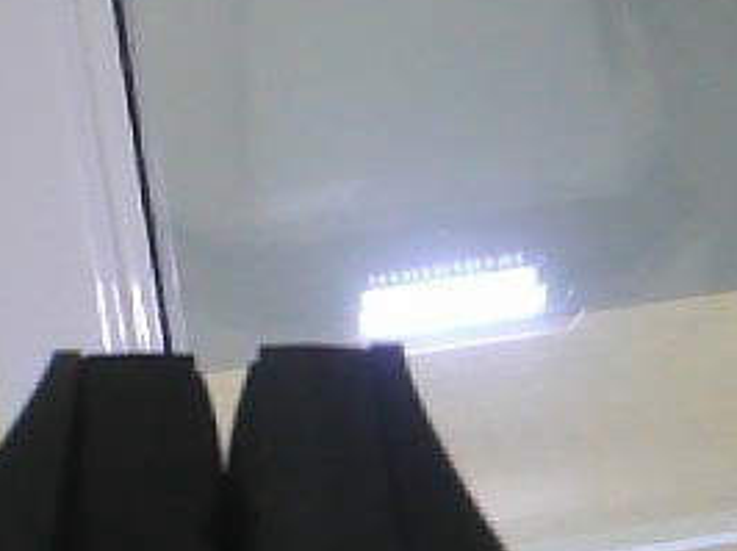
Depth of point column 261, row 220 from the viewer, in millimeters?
608
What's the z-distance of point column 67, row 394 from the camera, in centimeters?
10.7
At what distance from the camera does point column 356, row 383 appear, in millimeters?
109
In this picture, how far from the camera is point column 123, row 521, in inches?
3.7
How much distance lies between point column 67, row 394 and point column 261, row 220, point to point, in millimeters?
503
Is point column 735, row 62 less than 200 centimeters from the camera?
yes
